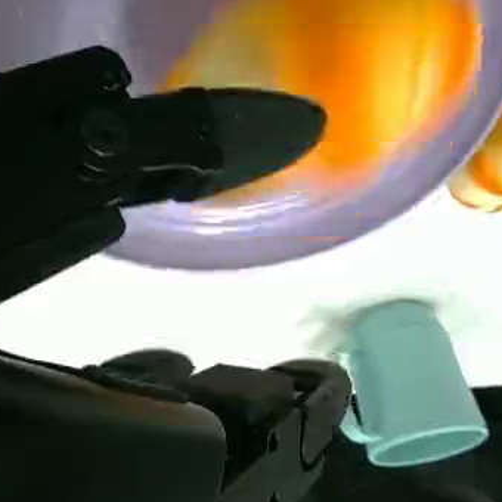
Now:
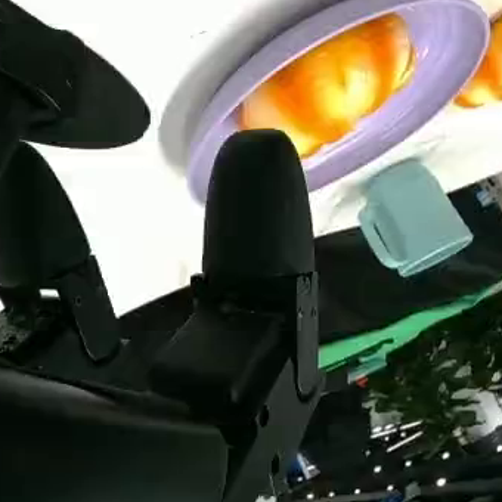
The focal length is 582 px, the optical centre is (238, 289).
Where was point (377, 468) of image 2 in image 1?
out of view
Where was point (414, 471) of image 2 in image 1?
out of view
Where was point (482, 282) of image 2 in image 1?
out of view
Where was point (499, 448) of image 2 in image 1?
out of view
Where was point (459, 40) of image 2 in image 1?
[486, 33]
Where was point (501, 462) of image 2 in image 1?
out of view
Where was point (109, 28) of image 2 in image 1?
out of view
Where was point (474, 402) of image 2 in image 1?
out of view
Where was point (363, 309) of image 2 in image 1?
out of view
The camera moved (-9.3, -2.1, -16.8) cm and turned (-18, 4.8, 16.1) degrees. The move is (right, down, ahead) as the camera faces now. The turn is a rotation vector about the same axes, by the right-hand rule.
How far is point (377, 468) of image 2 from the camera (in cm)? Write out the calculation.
Match in image 1: out of view, so can't triangulate
Depth ≈ 468.7 cm
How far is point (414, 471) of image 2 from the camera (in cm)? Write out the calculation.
Match in image 1: out of view, so can't triangulate
Depth ≈ 461.3 cm
